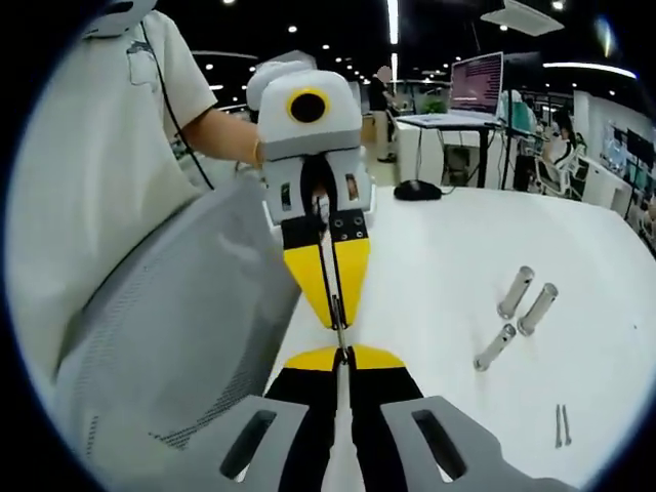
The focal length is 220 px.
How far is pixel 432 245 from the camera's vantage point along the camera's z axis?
12.26 inches

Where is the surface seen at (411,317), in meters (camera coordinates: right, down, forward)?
(0.079, 0.072, 0.219)

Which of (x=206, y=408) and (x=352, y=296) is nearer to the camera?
(x=352, y=296)

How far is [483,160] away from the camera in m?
0.638

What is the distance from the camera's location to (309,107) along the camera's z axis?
0.116m

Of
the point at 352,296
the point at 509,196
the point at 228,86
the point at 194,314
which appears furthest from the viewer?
the point at 228,86

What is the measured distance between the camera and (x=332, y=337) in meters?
0.213

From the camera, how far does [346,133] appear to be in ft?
0.465

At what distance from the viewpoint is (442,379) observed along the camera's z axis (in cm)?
15.6

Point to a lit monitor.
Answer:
(479, 82)

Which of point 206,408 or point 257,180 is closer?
point 206,408

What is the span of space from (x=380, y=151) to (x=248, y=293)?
3.627m

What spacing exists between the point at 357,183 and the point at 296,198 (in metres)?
0.042

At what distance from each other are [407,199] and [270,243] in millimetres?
301

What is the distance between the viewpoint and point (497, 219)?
34.3cm

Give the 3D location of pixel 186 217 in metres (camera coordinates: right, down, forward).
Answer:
(-0.170, -0.037, 0.196)

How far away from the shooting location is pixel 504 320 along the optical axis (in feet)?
0.606

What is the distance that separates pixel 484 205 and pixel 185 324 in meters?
0.554
